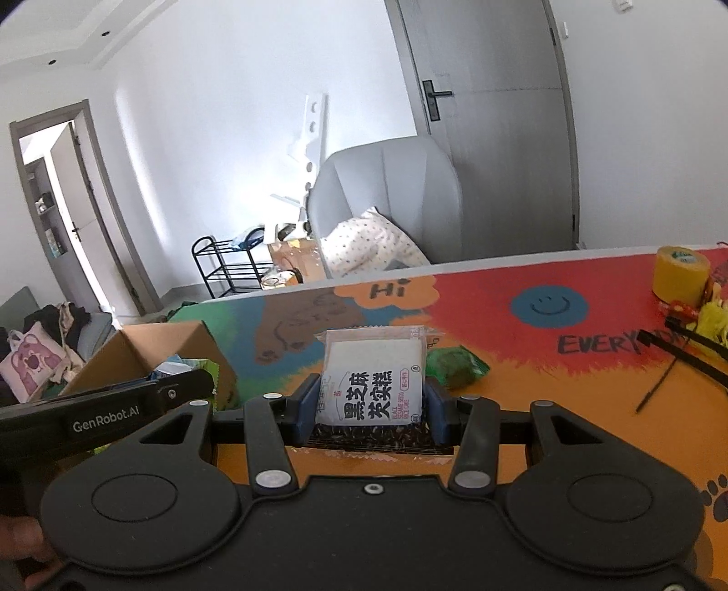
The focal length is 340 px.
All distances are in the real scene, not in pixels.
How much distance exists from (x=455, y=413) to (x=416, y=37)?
1934 mm

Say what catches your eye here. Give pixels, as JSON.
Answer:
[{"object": "yellow tape roll", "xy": [680, 275]}]

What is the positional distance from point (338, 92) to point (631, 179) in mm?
1538

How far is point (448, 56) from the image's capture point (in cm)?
142.1

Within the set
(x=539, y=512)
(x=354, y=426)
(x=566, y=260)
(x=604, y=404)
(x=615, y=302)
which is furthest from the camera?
(x=566, y=260)

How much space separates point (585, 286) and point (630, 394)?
18.6 cm

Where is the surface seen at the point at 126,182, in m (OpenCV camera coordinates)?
(-2.084, -0.985, 2.170)

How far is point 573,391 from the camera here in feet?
0.826

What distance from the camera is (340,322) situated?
44.0 cm

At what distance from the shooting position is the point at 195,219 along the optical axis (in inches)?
90.13

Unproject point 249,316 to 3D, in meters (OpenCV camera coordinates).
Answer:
(-0.198, 0.027, 0.515)

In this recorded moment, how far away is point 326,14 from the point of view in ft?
4.573

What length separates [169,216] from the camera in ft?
7.642

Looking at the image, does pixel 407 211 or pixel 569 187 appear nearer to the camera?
pixel 407 211

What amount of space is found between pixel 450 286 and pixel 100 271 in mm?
3471

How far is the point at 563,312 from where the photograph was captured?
344 mm

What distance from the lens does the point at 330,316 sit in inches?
18.07

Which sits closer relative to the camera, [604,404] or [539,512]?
[539,512]
